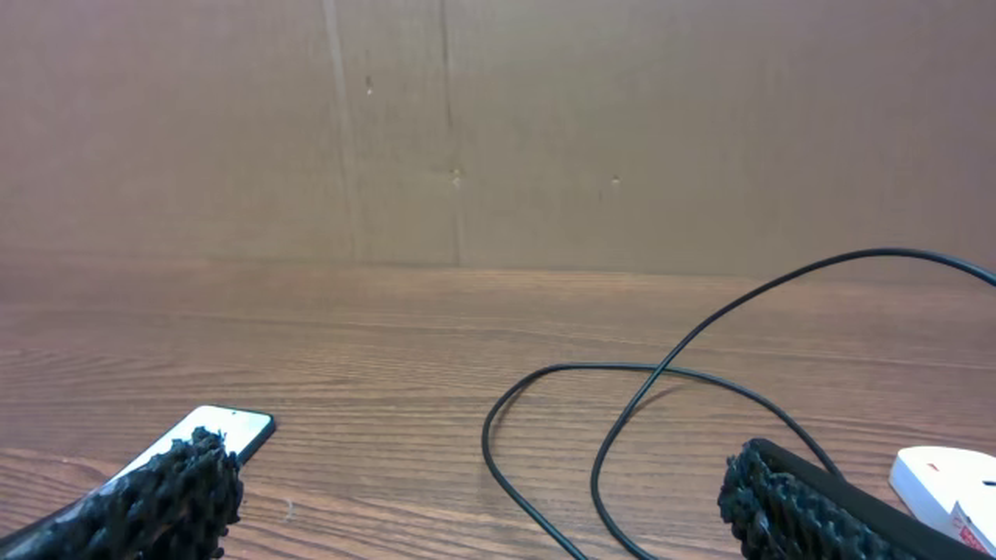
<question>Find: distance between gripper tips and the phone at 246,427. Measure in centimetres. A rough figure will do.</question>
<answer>35 cm</answer>
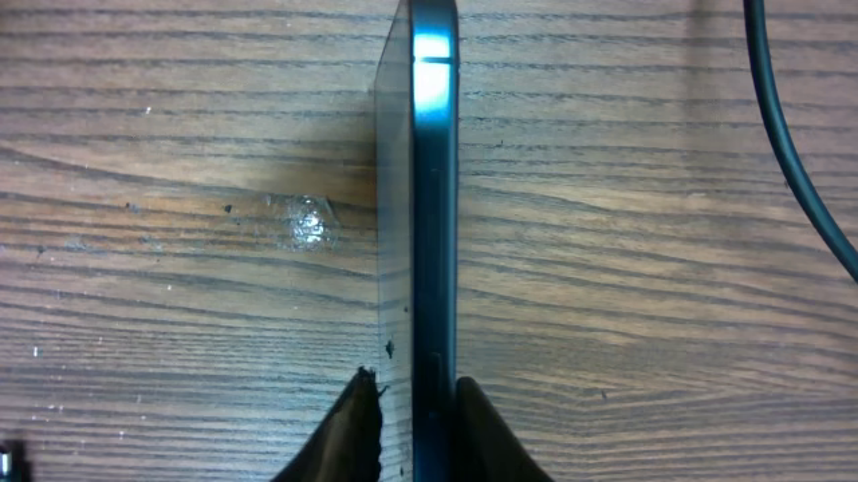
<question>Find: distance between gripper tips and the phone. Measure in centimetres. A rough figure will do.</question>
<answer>7 cm</answer>
